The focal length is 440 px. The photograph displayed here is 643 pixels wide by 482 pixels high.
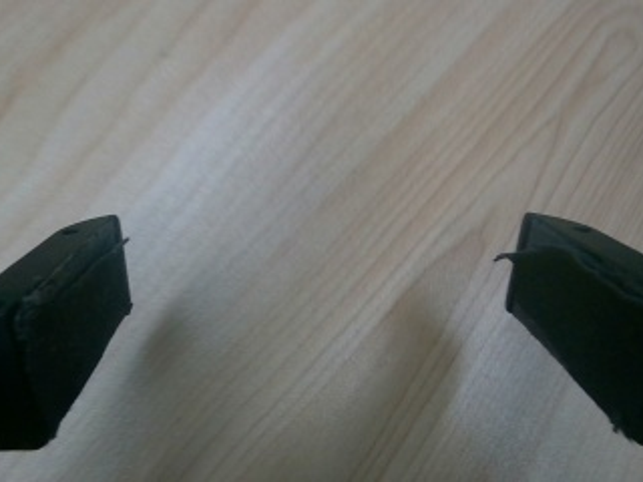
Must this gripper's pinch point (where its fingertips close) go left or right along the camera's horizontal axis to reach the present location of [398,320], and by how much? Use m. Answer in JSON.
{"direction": "right", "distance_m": 0.020}

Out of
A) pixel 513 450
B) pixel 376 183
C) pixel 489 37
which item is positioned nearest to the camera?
pixel 513 450

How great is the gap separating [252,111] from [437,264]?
2.87 inches

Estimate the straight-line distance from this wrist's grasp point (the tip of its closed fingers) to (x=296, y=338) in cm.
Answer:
2.5

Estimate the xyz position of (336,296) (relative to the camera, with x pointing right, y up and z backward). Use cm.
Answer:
(0.4, -1.5, -12.0)

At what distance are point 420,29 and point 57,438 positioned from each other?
0.17 metres

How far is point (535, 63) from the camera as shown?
15.8 centimetres

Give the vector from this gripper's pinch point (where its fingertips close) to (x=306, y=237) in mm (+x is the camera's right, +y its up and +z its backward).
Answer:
(-6, 3, -12)

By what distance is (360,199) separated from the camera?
0.427 ft

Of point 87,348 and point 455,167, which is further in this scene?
point 455,167

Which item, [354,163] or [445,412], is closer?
[445,412]

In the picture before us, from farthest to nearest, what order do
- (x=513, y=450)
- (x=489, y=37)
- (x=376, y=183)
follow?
(x=489, y=37) > (x=376, y=183) > (x=513, y=450)

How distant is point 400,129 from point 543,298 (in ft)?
0.24

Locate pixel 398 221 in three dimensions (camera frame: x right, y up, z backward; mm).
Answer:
(22, 6, -129)

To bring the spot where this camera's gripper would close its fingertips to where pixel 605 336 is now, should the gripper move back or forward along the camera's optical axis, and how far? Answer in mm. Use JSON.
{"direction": "back", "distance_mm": 39}

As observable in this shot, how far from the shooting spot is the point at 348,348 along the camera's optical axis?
115 mm

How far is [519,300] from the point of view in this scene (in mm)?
96

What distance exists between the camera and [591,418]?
0.12m

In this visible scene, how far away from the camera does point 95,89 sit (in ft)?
0.44

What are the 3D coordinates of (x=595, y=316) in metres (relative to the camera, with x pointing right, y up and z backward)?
(0.045, -0.012, -0.075)

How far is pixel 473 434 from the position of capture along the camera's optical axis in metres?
0.11

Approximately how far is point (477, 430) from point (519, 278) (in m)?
0.04

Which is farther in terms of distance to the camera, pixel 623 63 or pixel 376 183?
pixel 623 63

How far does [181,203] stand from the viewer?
0.12m

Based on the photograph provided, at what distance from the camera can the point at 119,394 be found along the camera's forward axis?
10.3cm

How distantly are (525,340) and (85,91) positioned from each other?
0.15m

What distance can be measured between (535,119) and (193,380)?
0.436ft
